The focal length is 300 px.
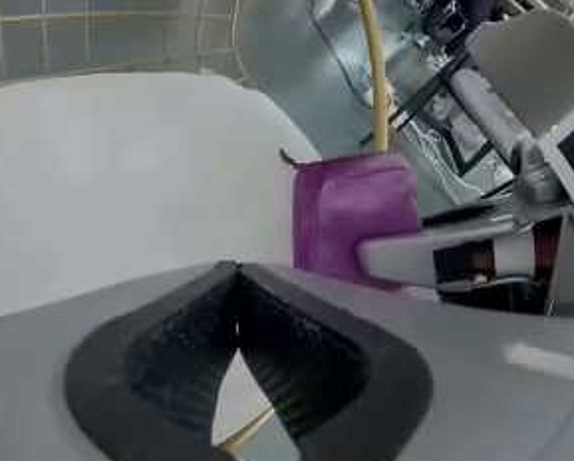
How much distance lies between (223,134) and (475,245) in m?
0.202

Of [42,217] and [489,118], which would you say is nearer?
[42,217]

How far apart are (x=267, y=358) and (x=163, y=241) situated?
128 mm

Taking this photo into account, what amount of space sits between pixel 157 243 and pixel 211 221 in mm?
43

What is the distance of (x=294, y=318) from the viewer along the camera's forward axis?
89mm

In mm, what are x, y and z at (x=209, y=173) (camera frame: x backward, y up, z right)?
(-233, 43, -61)

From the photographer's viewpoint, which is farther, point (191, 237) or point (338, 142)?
point (338, 142)

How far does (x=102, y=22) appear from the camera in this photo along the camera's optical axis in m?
0.732

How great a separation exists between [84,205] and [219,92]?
0.162 metres

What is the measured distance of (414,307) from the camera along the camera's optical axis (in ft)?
0.277

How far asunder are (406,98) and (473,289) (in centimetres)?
171.9

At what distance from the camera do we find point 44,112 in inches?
6.89

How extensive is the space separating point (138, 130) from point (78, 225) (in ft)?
0.301

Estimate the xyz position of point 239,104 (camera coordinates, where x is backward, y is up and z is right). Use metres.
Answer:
(-0.263, 0.117, -0.043)

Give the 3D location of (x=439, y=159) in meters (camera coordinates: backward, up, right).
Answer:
(-1.444, 0.306, 0.770)

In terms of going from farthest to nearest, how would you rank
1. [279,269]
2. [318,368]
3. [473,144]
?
[473,144] > [279,269] > [318,368]

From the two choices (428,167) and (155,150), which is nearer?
(155,150)

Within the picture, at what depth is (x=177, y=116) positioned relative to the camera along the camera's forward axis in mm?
234

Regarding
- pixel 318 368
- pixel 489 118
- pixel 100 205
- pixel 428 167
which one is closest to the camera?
pixel 318 368

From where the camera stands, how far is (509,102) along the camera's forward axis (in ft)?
2.313

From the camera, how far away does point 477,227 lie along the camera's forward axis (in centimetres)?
15.5

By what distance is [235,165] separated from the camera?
244 millimetres

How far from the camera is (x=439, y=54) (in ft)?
7.968
